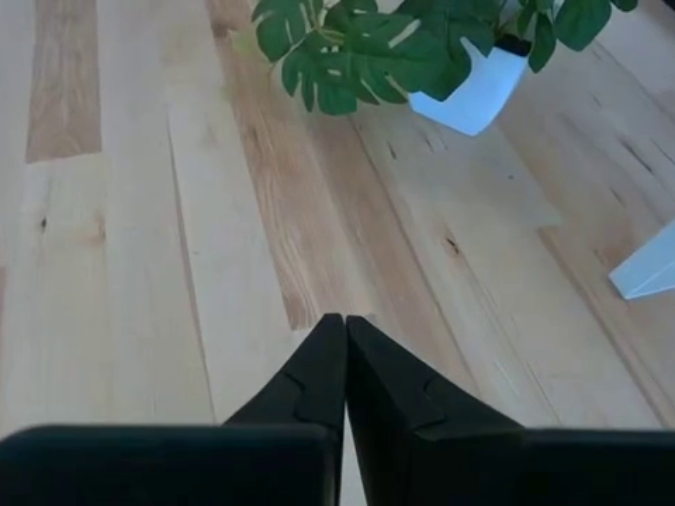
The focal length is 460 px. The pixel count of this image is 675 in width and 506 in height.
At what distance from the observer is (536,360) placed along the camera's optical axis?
23.2cm

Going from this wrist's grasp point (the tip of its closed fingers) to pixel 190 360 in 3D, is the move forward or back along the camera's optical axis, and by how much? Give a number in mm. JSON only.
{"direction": "forward", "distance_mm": 103}

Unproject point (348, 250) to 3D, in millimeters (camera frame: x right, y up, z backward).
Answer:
(5, 1, -256)

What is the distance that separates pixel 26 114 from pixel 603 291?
37.1cm

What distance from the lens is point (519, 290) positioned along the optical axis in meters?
0.254

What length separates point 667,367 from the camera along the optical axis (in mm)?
238

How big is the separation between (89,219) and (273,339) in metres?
0.128

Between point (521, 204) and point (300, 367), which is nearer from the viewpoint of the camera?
point (300, 367)

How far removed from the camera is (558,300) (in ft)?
0.830

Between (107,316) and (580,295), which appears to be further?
(580,295)

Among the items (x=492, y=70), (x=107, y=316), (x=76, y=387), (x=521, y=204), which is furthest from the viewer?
(x=521, y=204)

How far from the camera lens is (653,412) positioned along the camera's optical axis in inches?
8.78

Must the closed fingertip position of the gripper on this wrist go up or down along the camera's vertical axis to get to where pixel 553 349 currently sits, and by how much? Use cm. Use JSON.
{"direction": "down", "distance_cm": 2.9}

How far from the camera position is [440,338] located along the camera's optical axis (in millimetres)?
233

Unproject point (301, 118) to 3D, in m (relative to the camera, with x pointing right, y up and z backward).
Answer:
(-0.025, 0.091, -0.311)

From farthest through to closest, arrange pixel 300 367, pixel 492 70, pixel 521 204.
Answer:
pixel 521 204, pixel 492 70, pixel 300 367

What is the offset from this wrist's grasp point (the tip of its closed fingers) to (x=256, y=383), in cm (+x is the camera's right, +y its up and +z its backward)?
(-4.0, -4.1, -10.1)

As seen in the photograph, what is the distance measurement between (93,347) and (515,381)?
20.3 centimetres

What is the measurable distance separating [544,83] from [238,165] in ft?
0.790

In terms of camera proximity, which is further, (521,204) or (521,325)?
(521,204)

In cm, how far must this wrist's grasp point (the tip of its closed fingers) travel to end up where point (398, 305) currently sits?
13.4

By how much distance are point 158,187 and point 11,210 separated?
8.3cm

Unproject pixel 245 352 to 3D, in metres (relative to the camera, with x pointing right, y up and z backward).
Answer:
(-0.045, -0.048, -0.218)

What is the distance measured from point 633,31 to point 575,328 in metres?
0.307

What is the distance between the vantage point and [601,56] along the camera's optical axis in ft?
1.253

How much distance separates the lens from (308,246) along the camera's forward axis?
25.5cm

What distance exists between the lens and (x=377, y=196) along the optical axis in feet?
0.919
